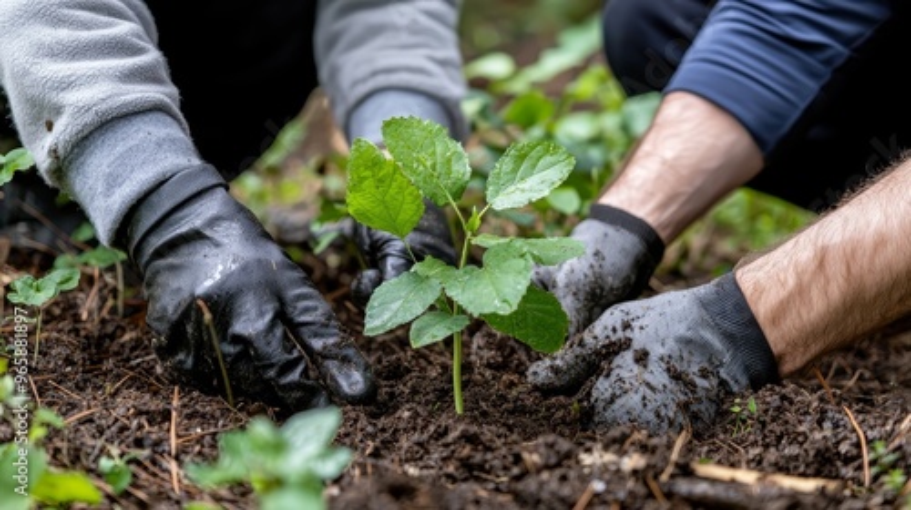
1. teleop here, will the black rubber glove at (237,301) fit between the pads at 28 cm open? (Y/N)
Y
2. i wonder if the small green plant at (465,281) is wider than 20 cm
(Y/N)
N
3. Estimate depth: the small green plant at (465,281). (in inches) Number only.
35.9
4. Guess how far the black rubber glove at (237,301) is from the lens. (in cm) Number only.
98.6
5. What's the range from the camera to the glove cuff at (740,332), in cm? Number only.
102.8
